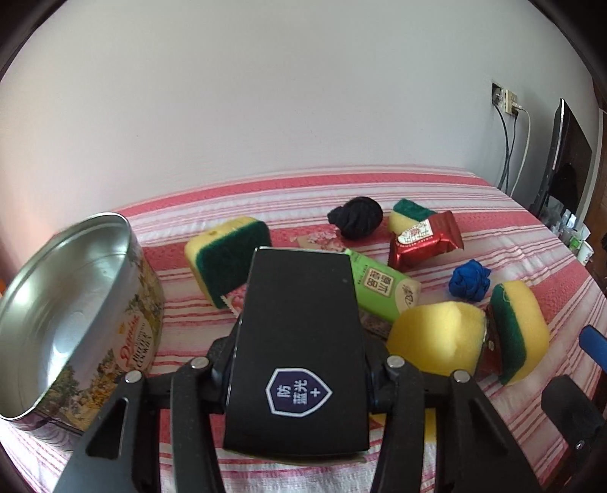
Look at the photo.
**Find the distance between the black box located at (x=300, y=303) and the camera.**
92 mm.

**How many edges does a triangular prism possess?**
Nine edges.

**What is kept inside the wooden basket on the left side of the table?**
The container on the left is a metal tin rather than a wooden basket, and it appears to be empty.

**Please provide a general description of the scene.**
A table covered with a striped cloth stands against a plain, pale wall. On it are a large round tin with a printed exterior, several yellow and green sponges, a few small packets, and crumpled dark and blue items. A dark gripper in the foreground is at a black box, and a dark screen is visible at the far right.

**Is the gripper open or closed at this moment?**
The gripper is partly open, with its fingers on either side of a black box.

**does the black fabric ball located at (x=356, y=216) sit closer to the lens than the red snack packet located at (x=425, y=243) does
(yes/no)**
No.

